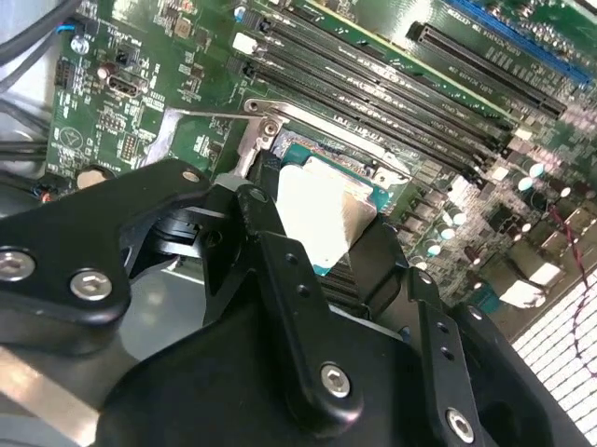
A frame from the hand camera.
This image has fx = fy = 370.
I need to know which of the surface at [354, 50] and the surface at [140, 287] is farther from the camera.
surface at [140, 287]
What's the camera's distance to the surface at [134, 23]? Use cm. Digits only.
17.5
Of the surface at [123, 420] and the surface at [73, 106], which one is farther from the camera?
surface at [73, 106]
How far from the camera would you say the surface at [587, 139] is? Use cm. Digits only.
20.9
